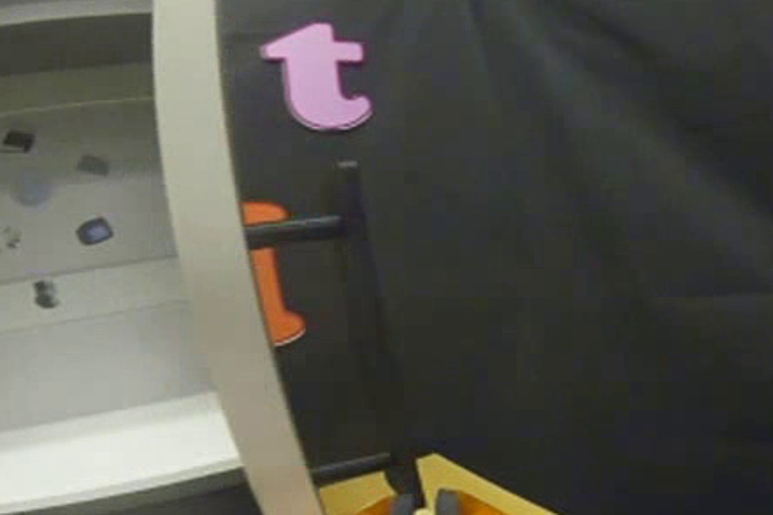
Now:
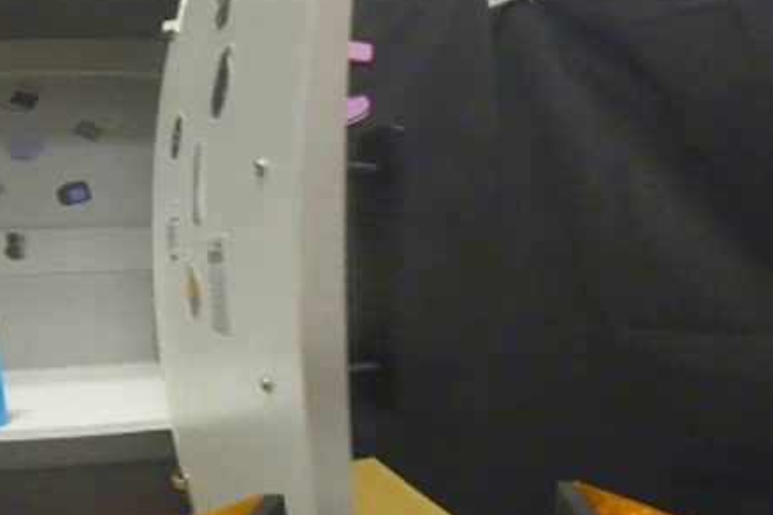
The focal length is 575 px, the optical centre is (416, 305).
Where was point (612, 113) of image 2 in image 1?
[609, 89]
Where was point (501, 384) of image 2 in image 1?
[540, 366]
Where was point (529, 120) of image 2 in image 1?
[526, 103]
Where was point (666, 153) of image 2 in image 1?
[670, 123]
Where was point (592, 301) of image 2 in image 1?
[619, 276]
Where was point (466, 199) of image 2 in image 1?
[477, 189]
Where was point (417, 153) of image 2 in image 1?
[420, 147]
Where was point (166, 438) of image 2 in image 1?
[240, 475]
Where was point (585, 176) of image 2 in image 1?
[593, 154]
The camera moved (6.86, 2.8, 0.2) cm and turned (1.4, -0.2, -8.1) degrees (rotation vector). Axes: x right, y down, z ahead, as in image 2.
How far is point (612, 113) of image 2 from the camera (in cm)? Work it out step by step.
Same point in image 1: (609, 89)
Lens distortion: too large to triangulate
Depth ≈ 111.1 cm
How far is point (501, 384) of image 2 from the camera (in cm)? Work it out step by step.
Same point in image 1: (540, 366)
Lens distortion: too large to triangulate
Depth ≈ 129.9 cm
